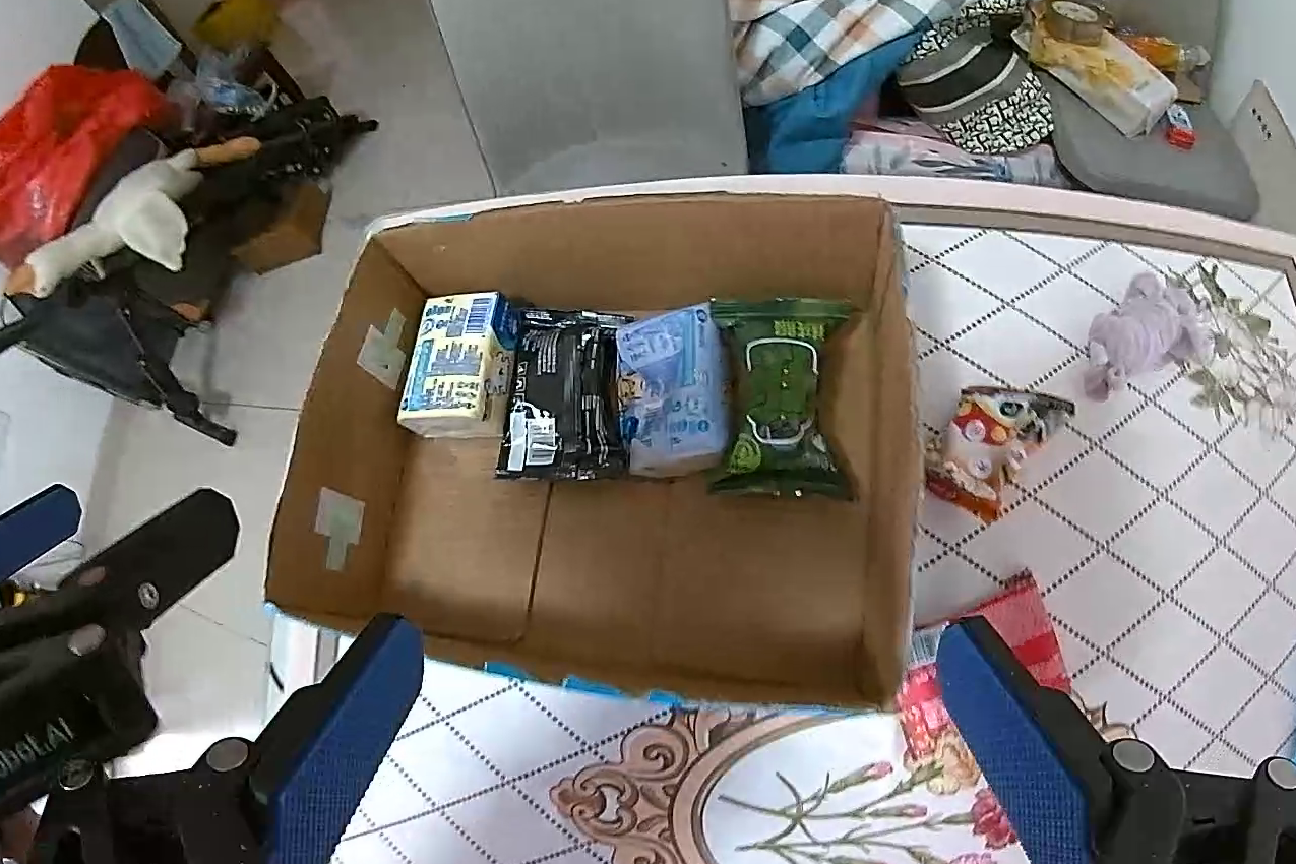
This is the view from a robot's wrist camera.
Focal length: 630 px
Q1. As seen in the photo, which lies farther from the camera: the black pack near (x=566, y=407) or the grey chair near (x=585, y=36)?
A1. The grey chair.

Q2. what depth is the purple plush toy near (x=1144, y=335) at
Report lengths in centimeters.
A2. Roughly 31.0 cm.

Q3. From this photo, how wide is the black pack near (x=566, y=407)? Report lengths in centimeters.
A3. Roughly 7.2 cm.

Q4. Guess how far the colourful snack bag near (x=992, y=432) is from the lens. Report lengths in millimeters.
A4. Roughly 309 mm.

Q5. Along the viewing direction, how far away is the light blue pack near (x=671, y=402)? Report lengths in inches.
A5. Roughly 13.9 in.

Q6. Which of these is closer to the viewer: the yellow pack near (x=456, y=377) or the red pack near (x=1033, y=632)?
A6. The red pack.

